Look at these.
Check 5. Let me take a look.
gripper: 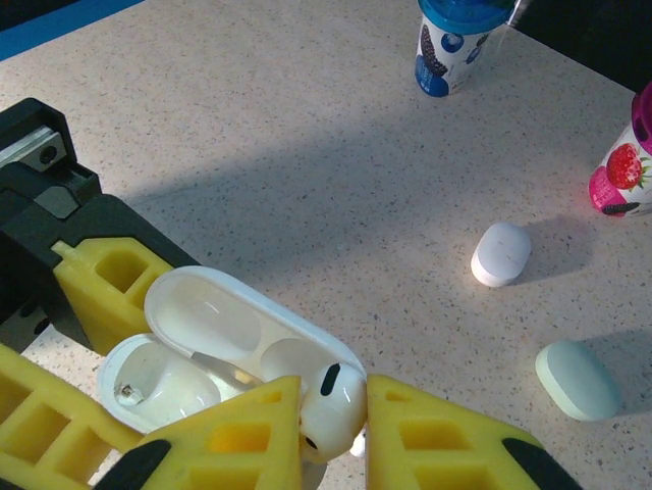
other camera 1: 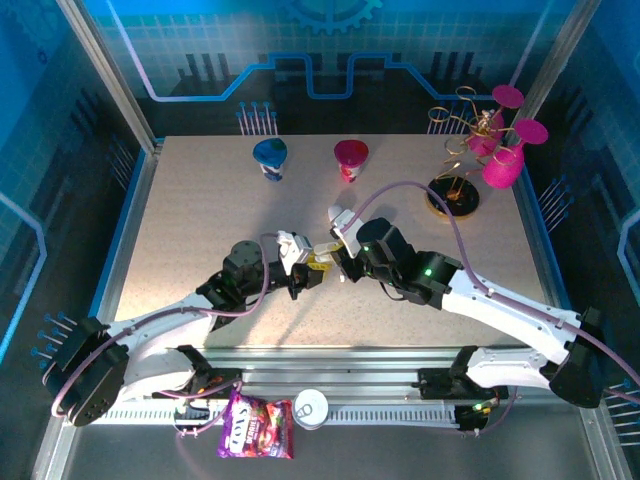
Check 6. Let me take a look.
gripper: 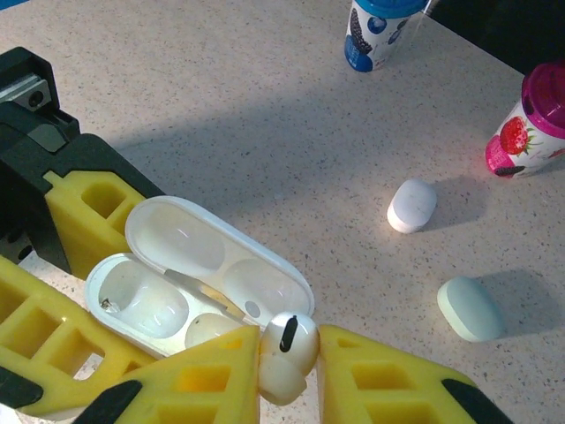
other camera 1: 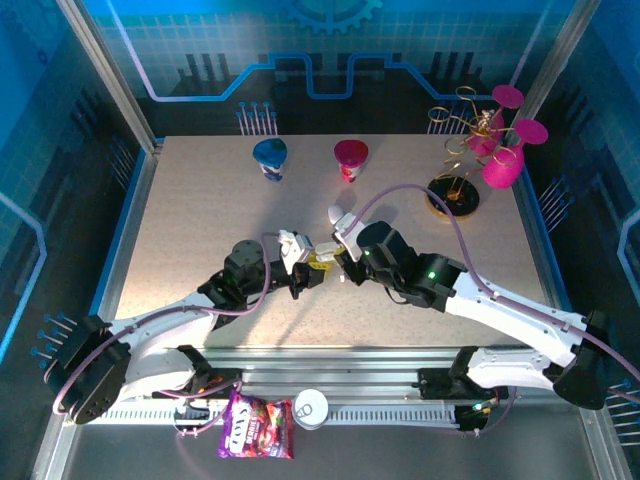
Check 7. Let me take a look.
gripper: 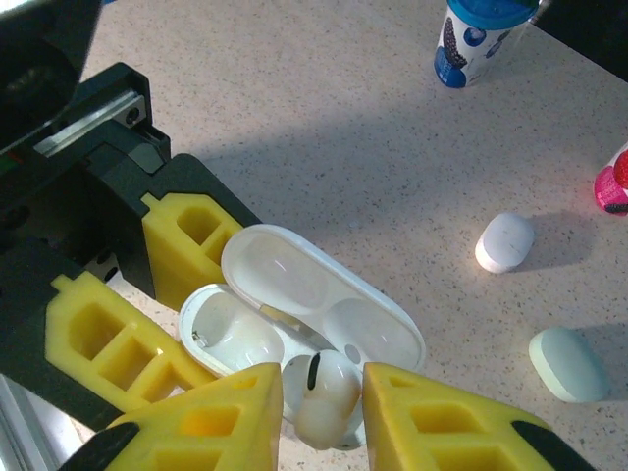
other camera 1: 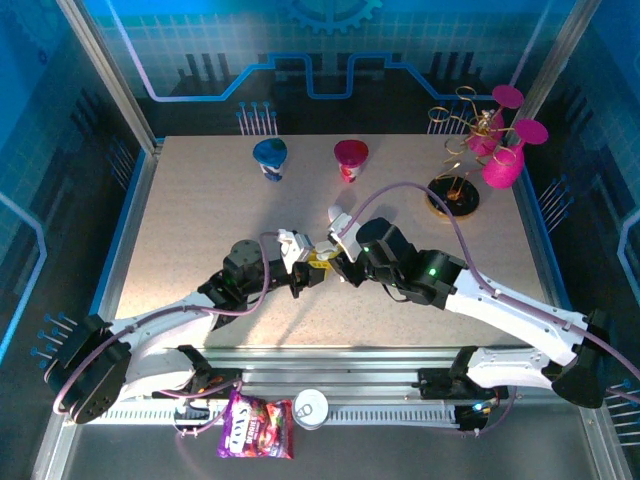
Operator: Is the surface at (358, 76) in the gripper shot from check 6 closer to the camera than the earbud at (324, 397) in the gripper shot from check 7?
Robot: no
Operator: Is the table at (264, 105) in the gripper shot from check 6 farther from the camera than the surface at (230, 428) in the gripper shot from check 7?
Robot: yes
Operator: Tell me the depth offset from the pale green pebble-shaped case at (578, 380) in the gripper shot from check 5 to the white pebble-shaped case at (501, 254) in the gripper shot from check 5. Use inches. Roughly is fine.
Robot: 2 in
